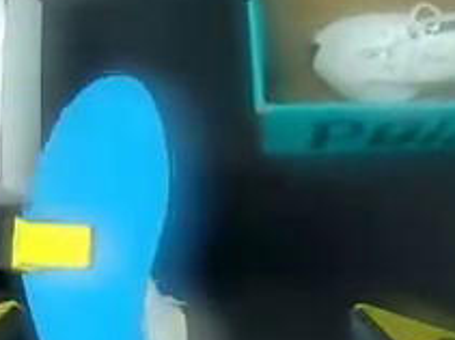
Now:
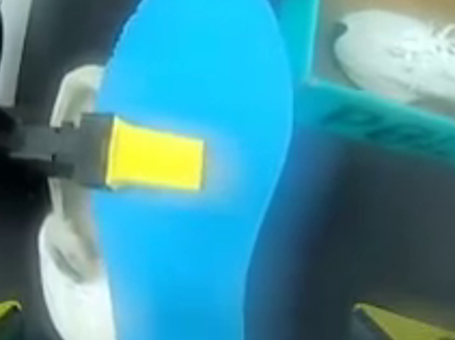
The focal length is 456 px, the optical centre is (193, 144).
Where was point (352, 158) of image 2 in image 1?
[367, 171]
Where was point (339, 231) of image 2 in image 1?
[369, 246]
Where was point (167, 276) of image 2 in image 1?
[83, 307]
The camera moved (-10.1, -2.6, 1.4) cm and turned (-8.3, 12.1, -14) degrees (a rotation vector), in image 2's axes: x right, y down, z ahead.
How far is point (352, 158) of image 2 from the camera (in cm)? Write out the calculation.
Match in image 1: (367, 171)
Lens distortion: too large to triangulate
Depth by eye ~ 50.8 cm
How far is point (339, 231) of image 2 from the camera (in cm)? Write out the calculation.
Match in image 1: (369, 246)
Lens distortion: too large to triangulate
Depth by eye ~ 49.8 cm
